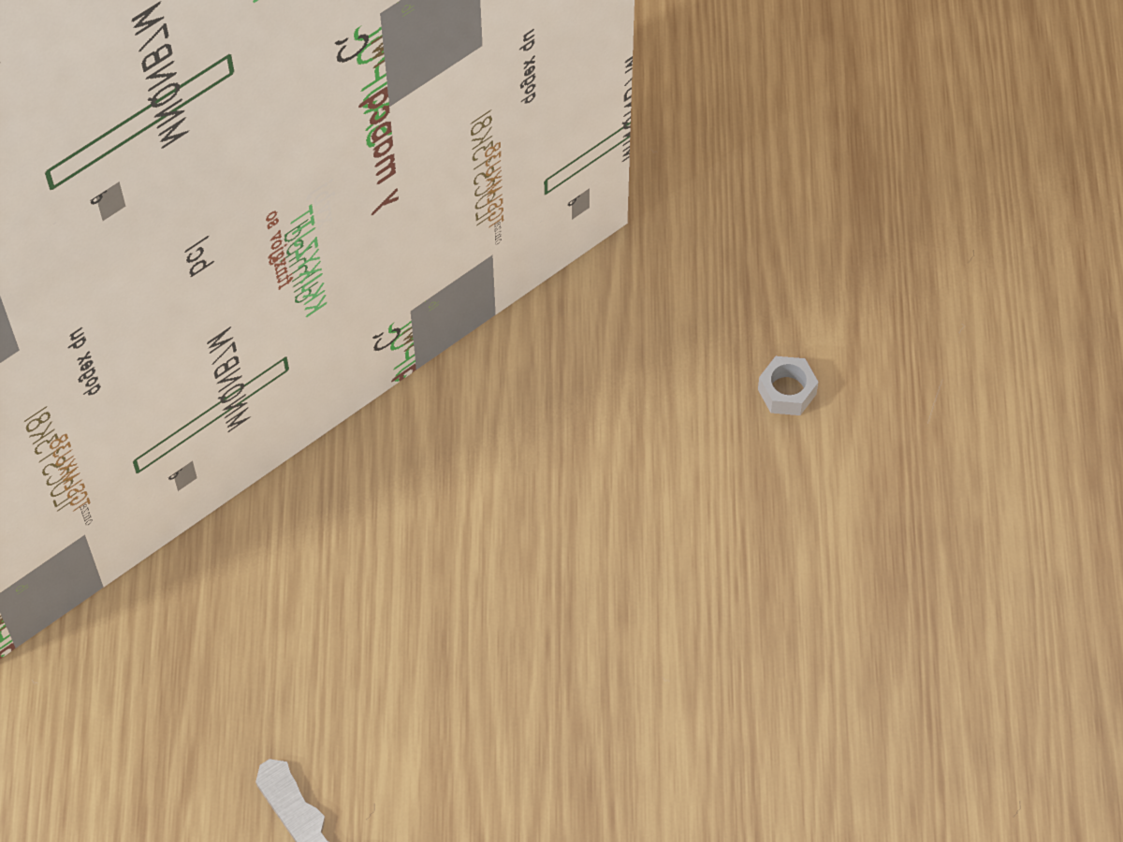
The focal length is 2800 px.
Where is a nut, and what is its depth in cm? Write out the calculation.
Pixel: (794, 371)
Edges: (759, 383), (817, 388)
Apparent size = √((817 − 759)² + (388 − 383)²) = 58 px
Physical size ≈ 1.4 cm
Distance = focal length × physical size / apparent size = 2800 × 1.4 / 58 = 67.6 cm
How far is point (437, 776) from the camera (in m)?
0.660
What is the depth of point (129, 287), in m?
0.590
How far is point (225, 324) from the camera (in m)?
0.628
